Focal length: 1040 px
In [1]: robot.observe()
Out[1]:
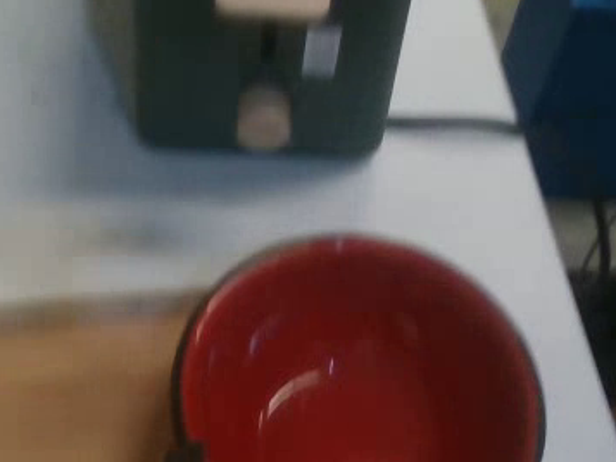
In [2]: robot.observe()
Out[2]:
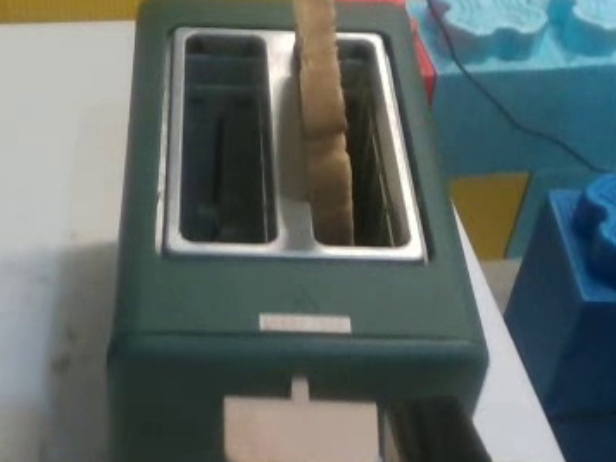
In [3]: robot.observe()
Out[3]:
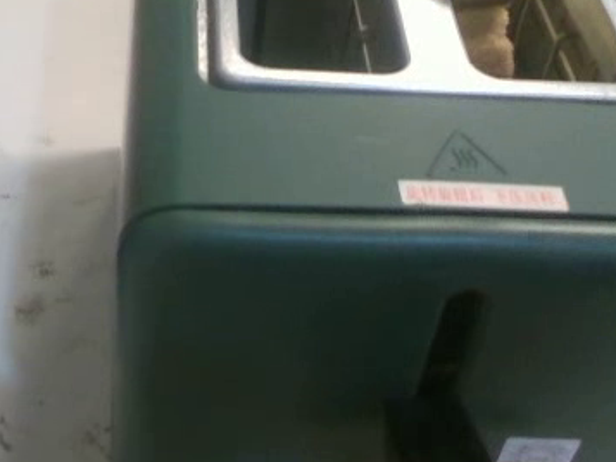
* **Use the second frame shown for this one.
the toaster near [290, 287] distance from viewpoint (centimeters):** 34.6
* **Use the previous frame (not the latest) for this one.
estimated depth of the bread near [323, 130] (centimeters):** 36.8
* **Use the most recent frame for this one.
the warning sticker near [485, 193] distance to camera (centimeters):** 18.7
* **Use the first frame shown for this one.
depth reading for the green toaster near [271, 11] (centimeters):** 43.8
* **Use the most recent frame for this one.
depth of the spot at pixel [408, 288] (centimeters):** 18.4
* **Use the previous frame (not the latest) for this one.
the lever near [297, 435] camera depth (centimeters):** 32.1
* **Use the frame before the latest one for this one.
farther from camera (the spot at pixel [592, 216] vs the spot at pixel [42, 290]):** spot at pixel [592, 216]
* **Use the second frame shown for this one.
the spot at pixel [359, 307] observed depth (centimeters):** 34.3
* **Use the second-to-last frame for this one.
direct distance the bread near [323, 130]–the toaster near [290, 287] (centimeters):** 5.9
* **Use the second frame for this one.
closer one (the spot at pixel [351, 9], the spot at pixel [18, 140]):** spot at pixel [351, 9]
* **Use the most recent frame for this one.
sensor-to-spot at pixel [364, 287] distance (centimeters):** 18.2
